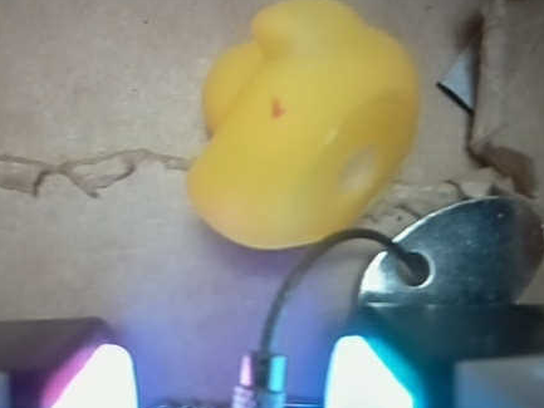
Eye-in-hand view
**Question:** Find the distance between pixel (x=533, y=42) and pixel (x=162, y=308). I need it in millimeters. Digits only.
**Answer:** 86

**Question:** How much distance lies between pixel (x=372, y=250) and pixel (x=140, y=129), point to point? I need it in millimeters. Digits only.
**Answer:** 45

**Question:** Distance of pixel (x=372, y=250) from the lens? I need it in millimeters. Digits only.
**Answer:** 74

